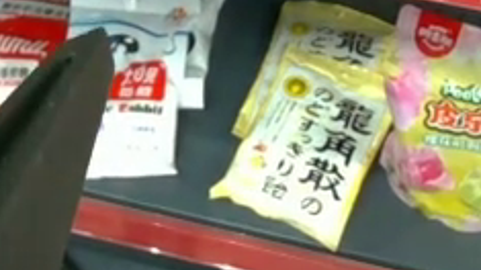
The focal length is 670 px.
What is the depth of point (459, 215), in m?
0.623
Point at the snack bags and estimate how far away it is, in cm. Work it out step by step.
Location: (316, 125)
Edges: (258, 119), (369, 168)
Size in pixels = sqrt((369 - 258)^2 + (168 - 119)^2) = 121 px
Real size ≈ 11.9 cm
Depth = focal length * real size / size in pixels = 670 * 11.9 / 121 = 65.9 cm
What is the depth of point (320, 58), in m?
0.719
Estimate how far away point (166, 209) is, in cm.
64.0
